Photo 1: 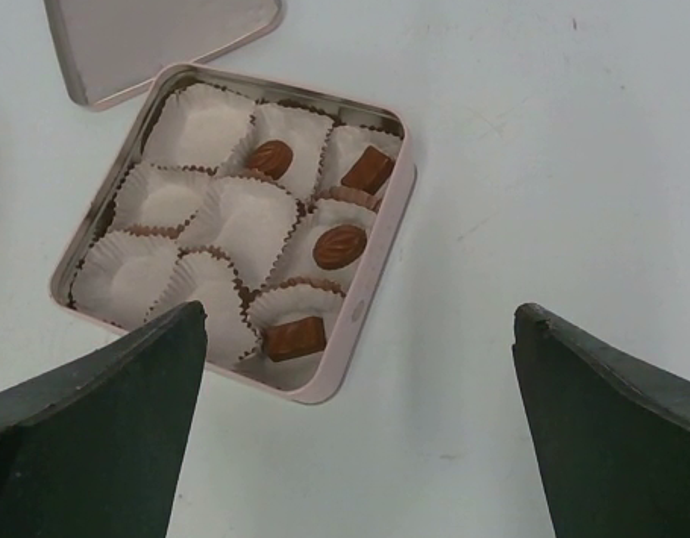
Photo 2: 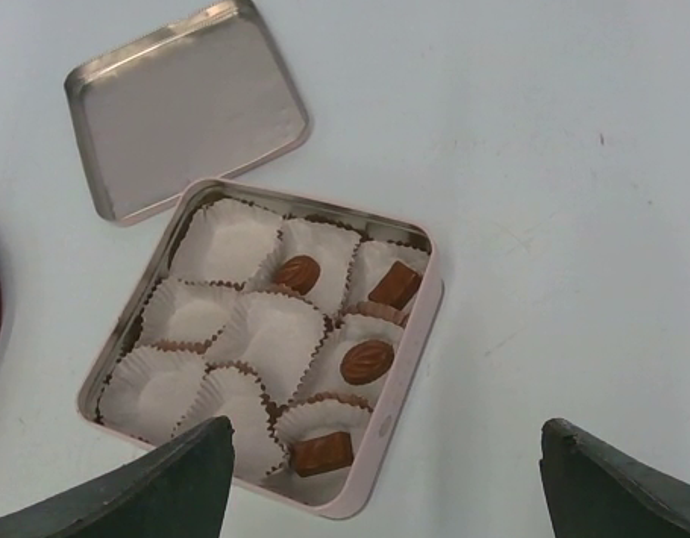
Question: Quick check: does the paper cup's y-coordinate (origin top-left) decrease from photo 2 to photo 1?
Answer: Yes

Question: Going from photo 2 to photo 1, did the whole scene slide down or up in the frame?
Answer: Up

